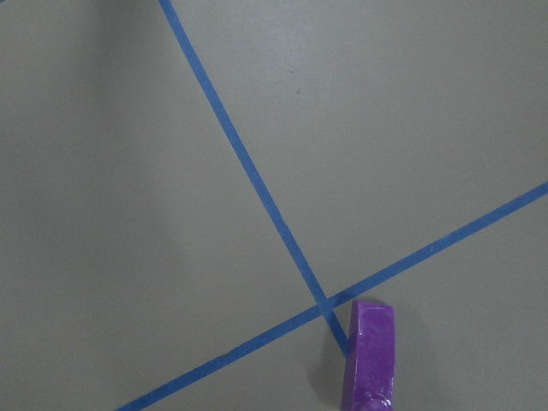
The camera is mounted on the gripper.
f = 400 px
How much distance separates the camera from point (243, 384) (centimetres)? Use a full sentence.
Seen from the camera, point (243, 384) lies at a depth of 34.0 centimetres.

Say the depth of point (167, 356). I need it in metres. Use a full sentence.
Point (167, 356) has a depth from the camera of 0.343 metres.

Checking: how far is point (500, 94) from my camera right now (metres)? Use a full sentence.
Seen from the camera, point (500, 94) lies at a depth of 0.375 metres.

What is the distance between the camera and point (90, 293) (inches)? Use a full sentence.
Seen from the camera, point (90, 293) lies at a depth of 13.8 inches.

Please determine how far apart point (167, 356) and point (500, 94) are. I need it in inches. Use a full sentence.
The 3D distance between point (167, 356) and point (500, 94) comes to 15.2 inches.

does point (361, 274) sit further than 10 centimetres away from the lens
Yes.

